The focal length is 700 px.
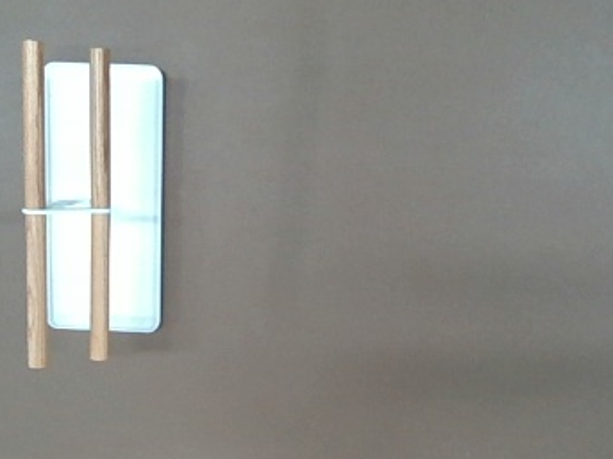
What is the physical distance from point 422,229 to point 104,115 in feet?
0.977

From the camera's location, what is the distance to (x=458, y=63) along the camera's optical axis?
635 millimetres

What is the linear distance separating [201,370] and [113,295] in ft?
0.355

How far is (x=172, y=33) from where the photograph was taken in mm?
627

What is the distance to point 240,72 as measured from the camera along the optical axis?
63.0cm

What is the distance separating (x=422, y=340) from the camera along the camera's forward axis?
25.65 inches

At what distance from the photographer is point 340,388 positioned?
2.141ft

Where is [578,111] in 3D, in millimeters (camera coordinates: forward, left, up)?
(641, -243, 104)

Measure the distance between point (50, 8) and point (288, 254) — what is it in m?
0.304

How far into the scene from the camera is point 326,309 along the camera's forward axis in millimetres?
647

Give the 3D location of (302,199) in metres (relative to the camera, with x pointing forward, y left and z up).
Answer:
(0.639, 0.004, 0.027)

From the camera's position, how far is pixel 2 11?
24.47 inches

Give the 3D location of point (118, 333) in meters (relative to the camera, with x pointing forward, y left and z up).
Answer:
(0.644, 0.178, -0.098)

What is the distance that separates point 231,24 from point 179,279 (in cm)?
23.3

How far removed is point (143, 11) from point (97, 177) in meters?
0.182

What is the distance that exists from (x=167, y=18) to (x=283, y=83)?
117 mm

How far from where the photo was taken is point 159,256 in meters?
0.635

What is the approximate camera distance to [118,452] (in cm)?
65.2
